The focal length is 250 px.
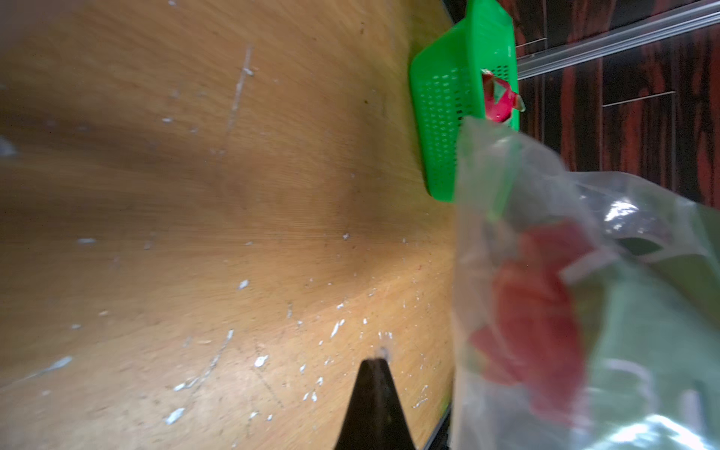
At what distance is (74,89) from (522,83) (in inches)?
32.31

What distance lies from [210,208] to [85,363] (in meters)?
0.08

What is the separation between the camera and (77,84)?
4.12 inches

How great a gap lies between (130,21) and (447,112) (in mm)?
293

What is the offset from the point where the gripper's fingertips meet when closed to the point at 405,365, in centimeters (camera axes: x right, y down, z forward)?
(5.1, 12.7, 25.3)

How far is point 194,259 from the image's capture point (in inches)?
5.50

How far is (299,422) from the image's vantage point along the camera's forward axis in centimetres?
19.9

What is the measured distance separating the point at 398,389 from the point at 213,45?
374mm

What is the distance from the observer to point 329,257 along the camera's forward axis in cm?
22.5

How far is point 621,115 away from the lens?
1.822 feet

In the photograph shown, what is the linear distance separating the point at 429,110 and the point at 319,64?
0.563ft

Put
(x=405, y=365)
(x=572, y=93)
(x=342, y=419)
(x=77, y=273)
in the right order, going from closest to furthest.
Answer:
1. (x=77, y=273)
2. (x=342, y=419)
3. (x=405, y=365)
4. (x=572, y=93)

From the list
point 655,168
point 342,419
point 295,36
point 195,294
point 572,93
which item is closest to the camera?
point 195,294

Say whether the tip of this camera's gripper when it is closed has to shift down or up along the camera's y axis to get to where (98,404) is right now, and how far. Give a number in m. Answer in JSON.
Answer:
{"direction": "down", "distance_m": 0.022}

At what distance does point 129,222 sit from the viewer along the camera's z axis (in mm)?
118

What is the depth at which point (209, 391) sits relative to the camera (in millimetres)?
146

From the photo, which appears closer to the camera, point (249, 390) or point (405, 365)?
point (249, 390)

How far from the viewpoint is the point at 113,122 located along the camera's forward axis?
11.3 centimetres

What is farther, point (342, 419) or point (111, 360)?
point (342, 419)

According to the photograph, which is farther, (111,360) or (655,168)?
(655,168)

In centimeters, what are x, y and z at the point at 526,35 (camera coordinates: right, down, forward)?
(35.2, -40.5, 56.5)

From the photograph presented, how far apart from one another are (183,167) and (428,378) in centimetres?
42.6

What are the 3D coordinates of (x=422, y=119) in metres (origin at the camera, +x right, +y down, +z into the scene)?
(0.074, -0.139, 0.346)

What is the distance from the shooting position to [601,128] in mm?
574

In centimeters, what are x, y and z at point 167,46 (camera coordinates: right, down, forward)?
(-10.3, -8.7, 12.9)

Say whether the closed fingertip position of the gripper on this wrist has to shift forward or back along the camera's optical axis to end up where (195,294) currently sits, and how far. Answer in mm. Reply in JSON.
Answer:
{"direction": "forward", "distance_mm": 45}

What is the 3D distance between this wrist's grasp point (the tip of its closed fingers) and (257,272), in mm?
108
